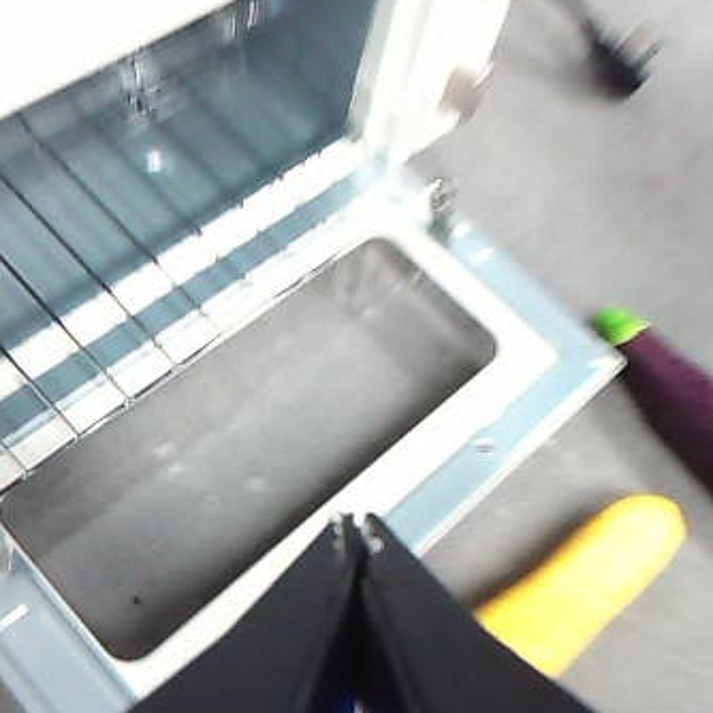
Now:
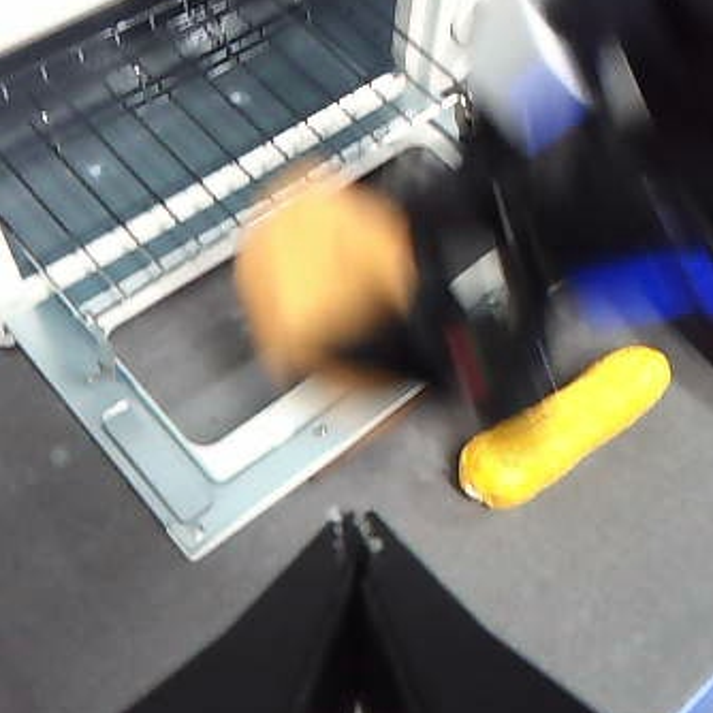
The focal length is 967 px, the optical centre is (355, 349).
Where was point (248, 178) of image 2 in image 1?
[169, 283]
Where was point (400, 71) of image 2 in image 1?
[357, 137]
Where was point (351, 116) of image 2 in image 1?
[297, 197]
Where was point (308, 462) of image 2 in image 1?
hidden
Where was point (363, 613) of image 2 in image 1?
on the gripper
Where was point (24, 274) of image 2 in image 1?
out of view
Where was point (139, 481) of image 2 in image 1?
out of view
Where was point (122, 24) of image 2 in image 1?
hidden
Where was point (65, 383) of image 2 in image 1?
out of view
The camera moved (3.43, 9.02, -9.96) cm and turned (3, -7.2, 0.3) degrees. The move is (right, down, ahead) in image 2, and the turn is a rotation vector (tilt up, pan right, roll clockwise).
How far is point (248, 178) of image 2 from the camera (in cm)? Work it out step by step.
In image 1: (169, 283)
Lens distortion: small
With the camera's turn undone = (169, 283) rotated by (-3, 7.2, -0.3) degrees = (293, 335)
Disparity in y = 335 - 178 = 157 px
Pixels from centre = 335 - 349 = -14 px
Depth = (focal length * move down - pixels from centre * move ahead) / disparity = (967 * 9.02 - (-14) * (-9.96)) / 157 = (8722.34 - 139.44) / 157 = 8582.9 / 157 = 54.7 cm
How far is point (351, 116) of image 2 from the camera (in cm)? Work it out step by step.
In image 1: (297, 197)
Lens distortion: small
With the camera's turn undone = (297, 197) rotated by (-3, 7.2, -0.3) degrees = (418, 249)
Disparity in y = 249 - 116 = 133 px
Pixels from centre = 249 - 349 = -100 px
Depth = (focal length * move down - pixels from centre * move ahead) / disparity = (967 * 9.02 - (-100) * (-9.96)) / 133 = (8722.34 - 996) / 133 = 7726.34 / 133 = 58.1 cm
